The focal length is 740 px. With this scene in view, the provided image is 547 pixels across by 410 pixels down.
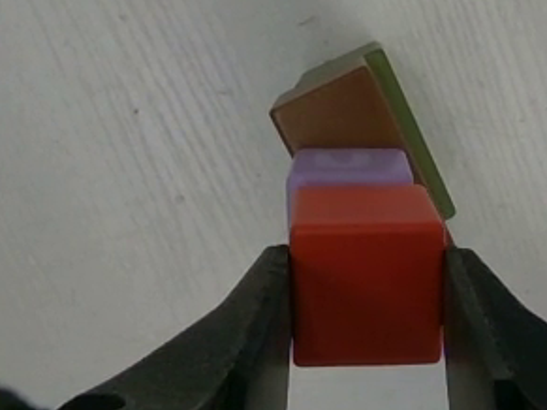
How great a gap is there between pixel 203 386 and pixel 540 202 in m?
0.207

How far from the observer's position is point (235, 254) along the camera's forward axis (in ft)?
0.905

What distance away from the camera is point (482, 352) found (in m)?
0.089

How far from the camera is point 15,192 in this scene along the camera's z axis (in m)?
0.277

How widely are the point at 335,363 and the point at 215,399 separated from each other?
0.243 feet

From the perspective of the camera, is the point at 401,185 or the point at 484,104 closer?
the point at 401,185

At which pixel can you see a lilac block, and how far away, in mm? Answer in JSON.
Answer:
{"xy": [346, 172], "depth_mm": 174}

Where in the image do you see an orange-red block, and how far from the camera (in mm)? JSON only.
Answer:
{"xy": [367, 298], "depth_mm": 142}

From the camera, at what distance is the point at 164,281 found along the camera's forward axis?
0.924 feet

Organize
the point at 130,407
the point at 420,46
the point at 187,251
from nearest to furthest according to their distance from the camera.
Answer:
the point at 130,407 → the point at 420,46 → the point at 187,251

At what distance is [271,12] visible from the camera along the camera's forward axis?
0.249 meters

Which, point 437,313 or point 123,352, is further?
point 123,352

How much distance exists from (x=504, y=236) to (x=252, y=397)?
198mm

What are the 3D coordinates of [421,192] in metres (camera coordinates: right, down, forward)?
(0.031, -0.003, 0.154)

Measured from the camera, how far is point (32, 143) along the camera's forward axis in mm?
271

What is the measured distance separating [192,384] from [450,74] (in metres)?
0.192

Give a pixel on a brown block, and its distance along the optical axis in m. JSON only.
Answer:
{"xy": [335, 106], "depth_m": 0.199}

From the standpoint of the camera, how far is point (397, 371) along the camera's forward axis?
28.3 centimetres

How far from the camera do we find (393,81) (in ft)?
0.716

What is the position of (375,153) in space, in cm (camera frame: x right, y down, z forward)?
(2.7, -1.4, 19.1)
